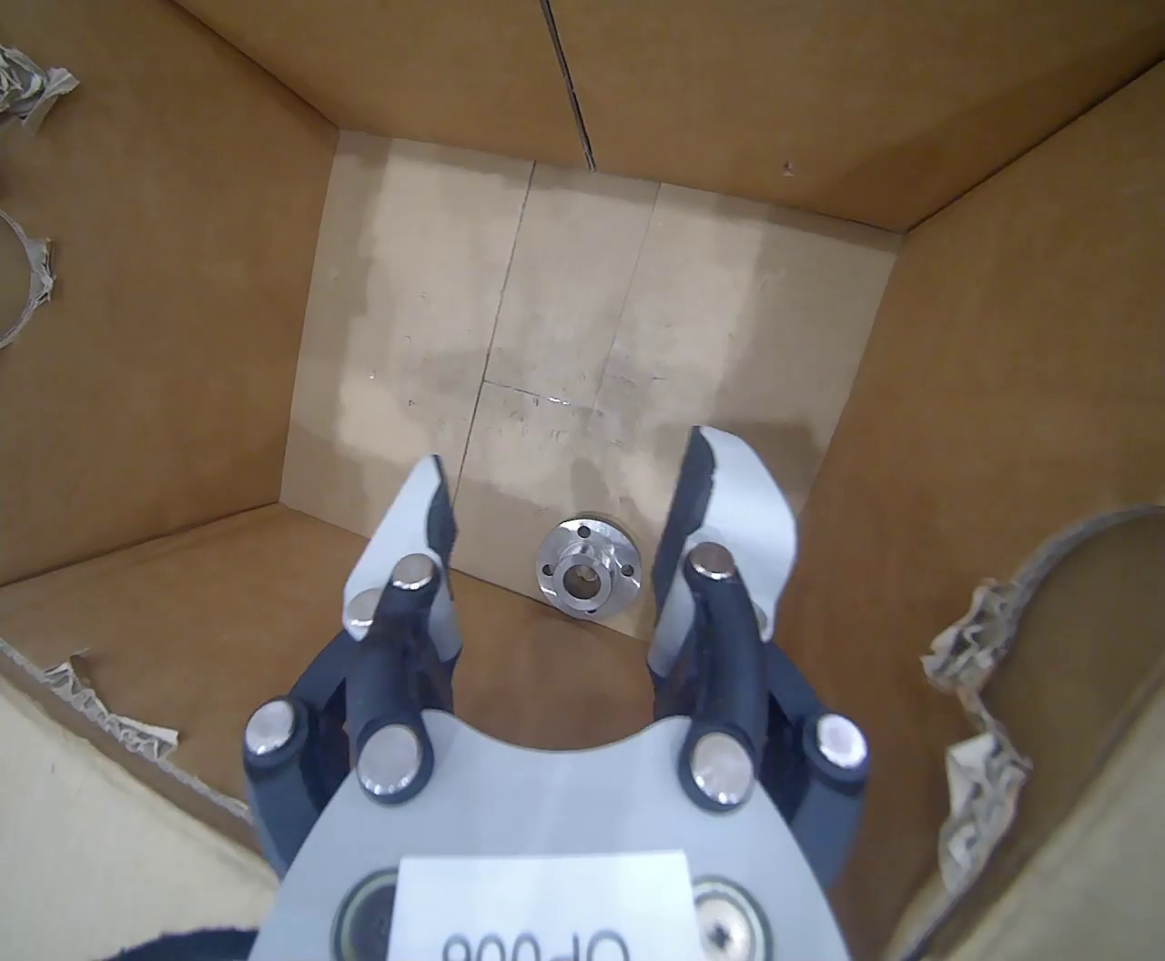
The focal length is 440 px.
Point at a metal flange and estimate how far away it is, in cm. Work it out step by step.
Location: (588, 571)
Endpoints: (536, 568), (640, 568)
Size in pixels = 640 - 536 = 104 px
Physical size: about 5.6 cm
Depth = focal length * physical size / size in pixels = 440 * 5.6 / 104 = 23.7 cm
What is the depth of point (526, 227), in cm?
21.9
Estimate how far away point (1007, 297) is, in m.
0.103
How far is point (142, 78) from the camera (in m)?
0.140
